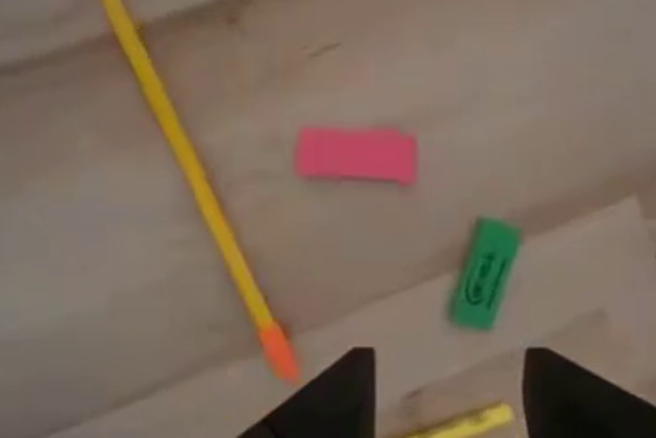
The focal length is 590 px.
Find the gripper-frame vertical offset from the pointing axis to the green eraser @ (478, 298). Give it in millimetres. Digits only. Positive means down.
47
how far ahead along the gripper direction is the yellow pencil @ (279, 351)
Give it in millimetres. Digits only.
126
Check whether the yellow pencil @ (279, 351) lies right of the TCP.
no
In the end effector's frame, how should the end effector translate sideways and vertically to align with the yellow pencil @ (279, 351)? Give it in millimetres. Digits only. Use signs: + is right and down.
(-62, 59)
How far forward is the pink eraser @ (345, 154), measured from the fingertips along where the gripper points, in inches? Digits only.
6.0
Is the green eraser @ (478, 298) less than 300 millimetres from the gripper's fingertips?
yes
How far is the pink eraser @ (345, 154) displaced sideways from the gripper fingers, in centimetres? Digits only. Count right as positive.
-3.5
